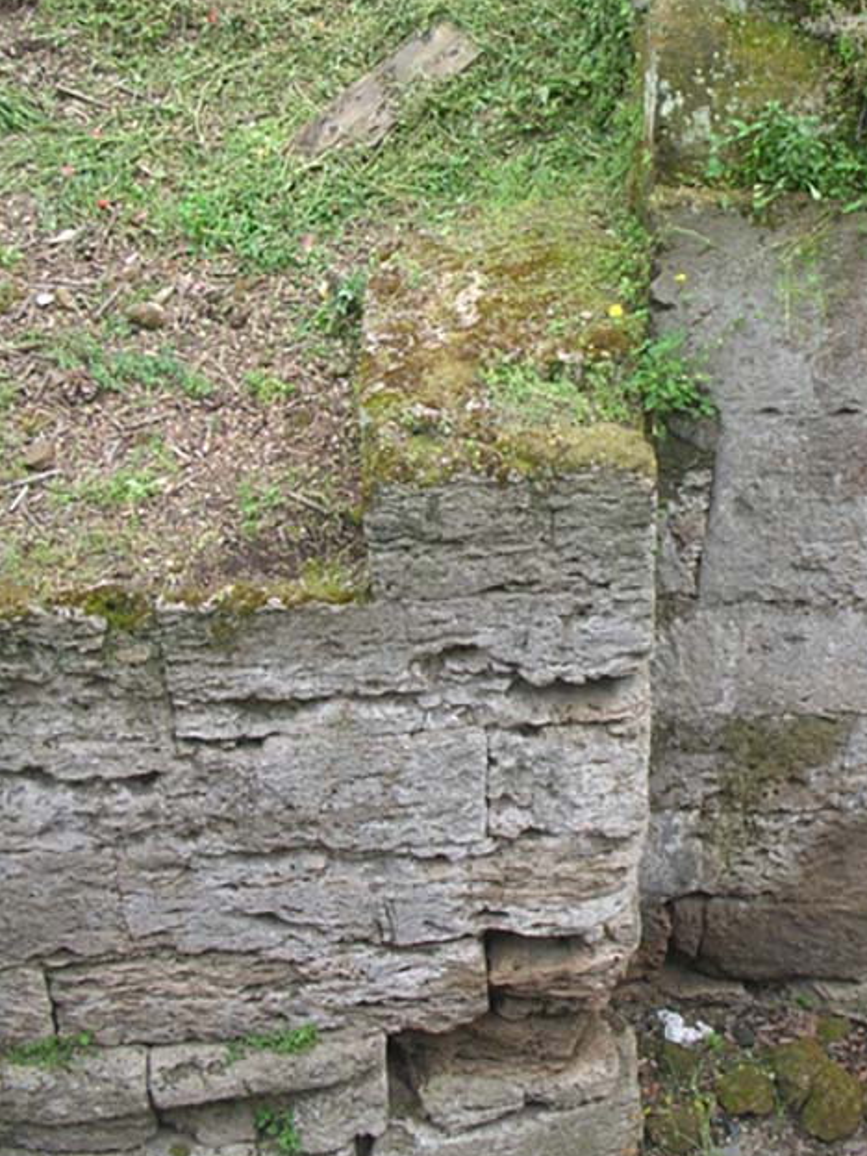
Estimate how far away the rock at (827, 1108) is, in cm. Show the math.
Edge pixels: (831, 1062), (831, 1145)
True span ≈ 19.8 cm
Span in the image = 1145 − 1062 = 83 px
Focal length ≈ 1920 px
Distance from the camera = focal length × true span ÷ span in the image = 1920 × 19.8 ÷ 83 = 458.0 cm
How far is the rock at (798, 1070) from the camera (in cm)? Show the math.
Edge pixels: (823, 1045), (781, 1098)
True span ≈ 16.4 cm
Span in the image = √((823 − 781)² + (1098 − 1045)²) = 68 px
Distance from the camera = focal length × true span ÷ span in the image = 1920 × 16.4 ÷ 68 = 463.1 cm
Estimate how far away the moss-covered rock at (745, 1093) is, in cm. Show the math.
Edge pixels: (714, 1089), (776, 1089)
True span ≈ 15.1 cm
Span in the image = 776 − 714 = 62 px
Distance from the camera = focal length × true span ÷ span in the image = 1920 × 15.1 ÷ 62 = 467.6 cm
